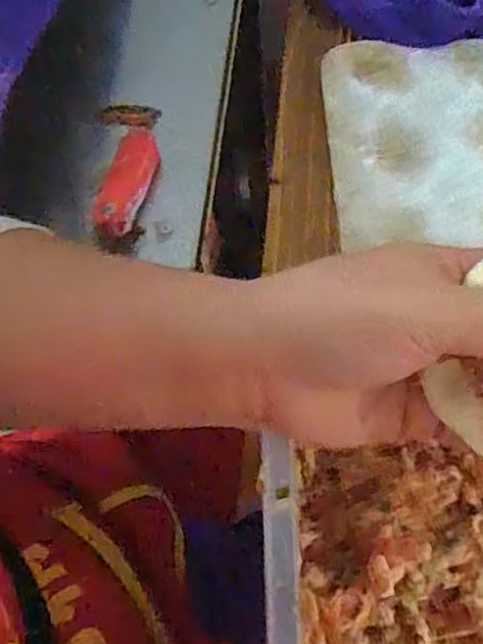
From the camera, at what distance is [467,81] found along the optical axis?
459mm

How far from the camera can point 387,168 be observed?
0.45m

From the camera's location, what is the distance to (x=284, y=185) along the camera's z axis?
46.2 centimetres

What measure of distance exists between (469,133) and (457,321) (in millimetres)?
312

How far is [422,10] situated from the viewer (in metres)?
0.47

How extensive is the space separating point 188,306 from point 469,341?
0.10m

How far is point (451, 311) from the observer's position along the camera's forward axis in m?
0.19

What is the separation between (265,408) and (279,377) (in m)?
0.02

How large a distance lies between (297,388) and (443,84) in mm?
350

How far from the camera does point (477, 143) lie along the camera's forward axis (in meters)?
0.44

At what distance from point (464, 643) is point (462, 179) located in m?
0.30

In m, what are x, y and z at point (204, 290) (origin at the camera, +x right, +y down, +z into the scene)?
(-0.013, -0.012, 0.232)

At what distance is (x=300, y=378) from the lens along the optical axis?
0.21 m

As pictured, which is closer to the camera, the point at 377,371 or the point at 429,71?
the point at 377,371

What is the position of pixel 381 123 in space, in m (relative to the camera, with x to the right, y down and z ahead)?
(0.107, -0.152, 0.458)

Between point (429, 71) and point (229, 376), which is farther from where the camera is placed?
point (429, 71)

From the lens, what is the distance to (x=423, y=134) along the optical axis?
452 mm

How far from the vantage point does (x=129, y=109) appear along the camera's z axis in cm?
41.7

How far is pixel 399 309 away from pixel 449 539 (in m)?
0.13

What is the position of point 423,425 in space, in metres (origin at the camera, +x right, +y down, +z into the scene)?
(0.068, 0.038, 0.233)
